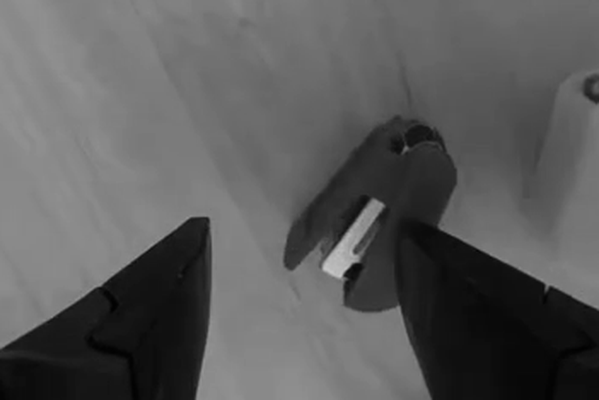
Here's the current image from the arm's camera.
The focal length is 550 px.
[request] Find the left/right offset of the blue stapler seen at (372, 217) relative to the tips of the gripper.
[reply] Right 1.4 cm
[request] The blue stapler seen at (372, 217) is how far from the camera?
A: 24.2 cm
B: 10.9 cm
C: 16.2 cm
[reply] B
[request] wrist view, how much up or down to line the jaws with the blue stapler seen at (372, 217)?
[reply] Up 0.3 cm
